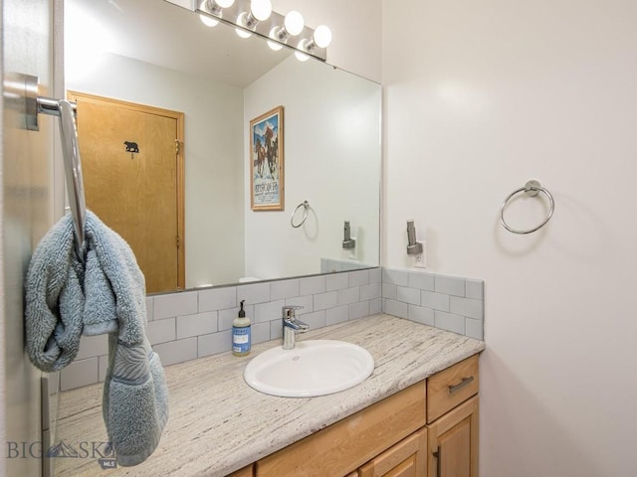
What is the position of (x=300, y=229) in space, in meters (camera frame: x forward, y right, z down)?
(1.43, -0.08, -0.04)

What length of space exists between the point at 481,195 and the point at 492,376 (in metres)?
0.70

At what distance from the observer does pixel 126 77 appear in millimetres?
966

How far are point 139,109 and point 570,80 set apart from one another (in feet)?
4.51

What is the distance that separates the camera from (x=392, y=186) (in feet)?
5.16

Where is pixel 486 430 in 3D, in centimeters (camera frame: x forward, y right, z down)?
(124, 66, 76)

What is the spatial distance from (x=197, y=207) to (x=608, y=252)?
133 centimetres

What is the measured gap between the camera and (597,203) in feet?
3.20

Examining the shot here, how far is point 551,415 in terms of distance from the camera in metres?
1.08

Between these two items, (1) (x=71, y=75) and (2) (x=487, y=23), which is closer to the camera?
(1) (x=71, y=75)

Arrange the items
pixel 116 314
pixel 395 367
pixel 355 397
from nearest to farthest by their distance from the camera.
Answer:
1. pixel 116 314
2. pixel 355 397
3. pixel 395 367

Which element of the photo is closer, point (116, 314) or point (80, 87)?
point (116, 314)

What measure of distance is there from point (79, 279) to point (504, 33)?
149 centimetres

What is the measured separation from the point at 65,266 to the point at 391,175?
1.43 metres

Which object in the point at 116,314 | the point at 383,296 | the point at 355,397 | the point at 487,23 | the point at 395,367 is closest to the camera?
the point at 116,314

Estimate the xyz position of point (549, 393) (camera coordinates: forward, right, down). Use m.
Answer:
(1.08, 0.79, 0.53)

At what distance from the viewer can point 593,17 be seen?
97 cm

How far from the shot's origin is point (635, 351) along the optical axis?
923 mm

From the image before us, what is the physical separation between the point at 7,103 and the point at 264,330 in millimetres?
1090

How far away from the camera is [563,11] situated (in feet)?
3.37

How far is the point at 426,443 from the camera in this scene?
1.04 m

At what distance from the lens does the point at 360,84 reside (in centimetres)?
156

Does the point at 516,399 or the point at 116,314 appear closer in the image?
the point at 116,314
